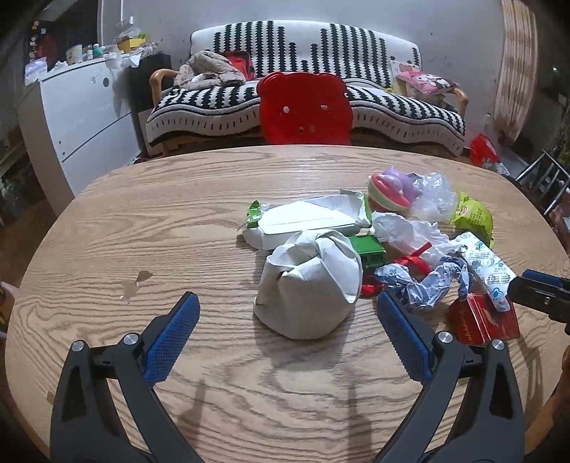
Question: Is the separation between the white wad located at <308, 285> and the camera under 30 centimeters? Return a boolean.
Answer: True

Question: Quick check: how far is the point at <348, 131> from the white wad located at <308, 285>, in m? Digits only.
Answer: 0.700

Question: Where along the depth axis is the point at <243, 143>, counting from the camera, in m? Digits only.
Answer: 0.891

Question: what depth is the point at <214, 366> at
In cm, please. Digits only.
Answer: 13.1

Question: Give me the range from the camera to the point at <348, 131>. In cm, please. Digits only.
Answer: 67.9

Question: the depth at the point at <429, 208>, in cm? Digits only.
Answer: 19.6

